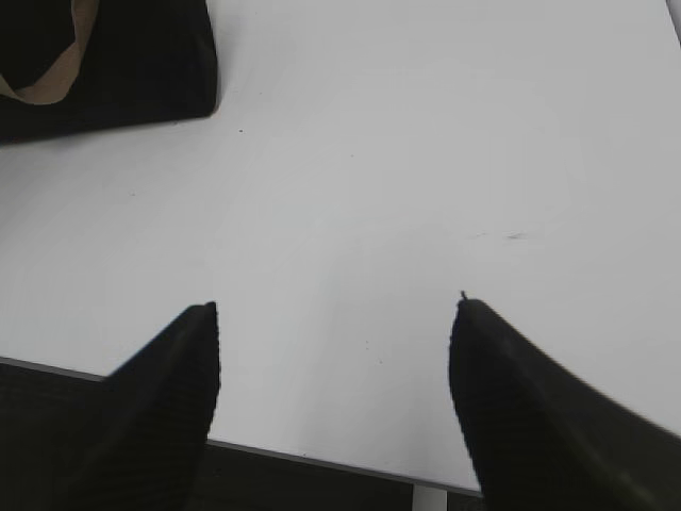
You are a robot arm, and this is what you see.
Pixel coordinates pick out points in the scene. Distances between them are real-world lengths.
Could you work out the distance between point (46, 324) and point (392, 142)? about 11.3 in
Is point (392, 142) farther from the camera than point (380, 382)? yes
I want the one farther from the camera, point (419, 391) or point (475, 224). point (475, 224)
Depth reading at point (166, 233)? about 15.1 in
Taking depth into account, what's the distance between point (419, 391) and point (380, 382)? about 1.0 in
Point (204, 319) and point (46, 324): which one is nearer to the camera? point (204, 319)
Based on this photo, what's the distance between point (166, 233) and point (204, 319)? about 11.6 in
